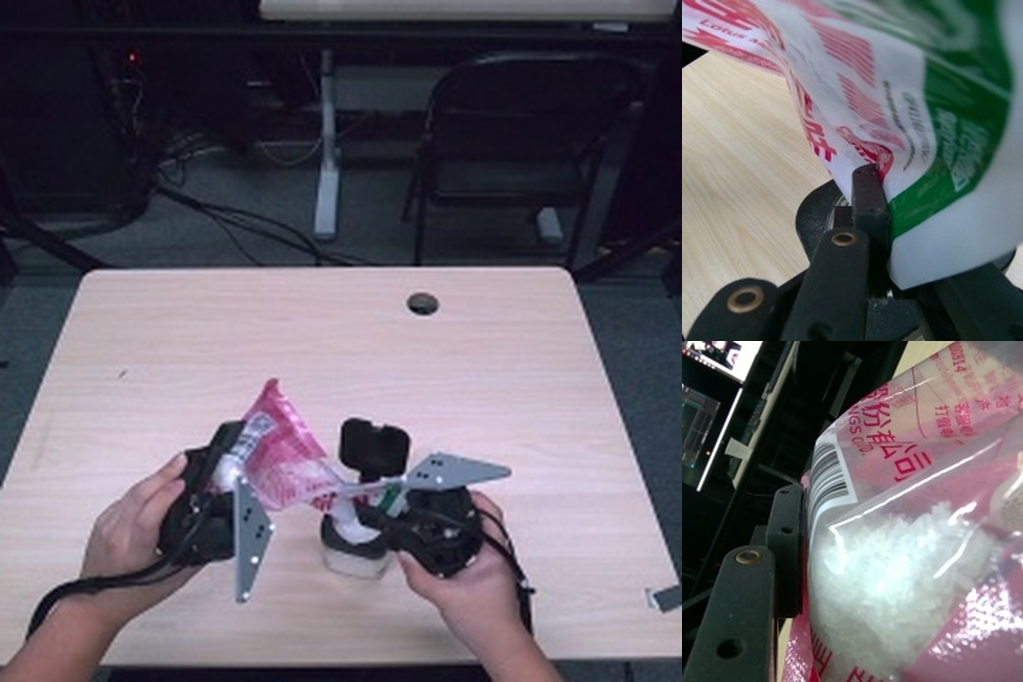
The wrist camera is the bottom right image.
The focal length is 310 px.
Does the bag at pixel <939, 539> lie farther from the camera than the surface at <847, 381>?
No
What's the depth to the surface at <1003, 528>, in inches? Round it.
About 2 in
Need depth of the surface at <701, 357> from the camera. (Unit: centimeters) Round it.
About 166 cm
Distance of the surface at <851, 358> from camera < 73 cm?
No
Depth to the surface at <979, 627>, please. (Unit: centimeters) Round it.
About 6 cm
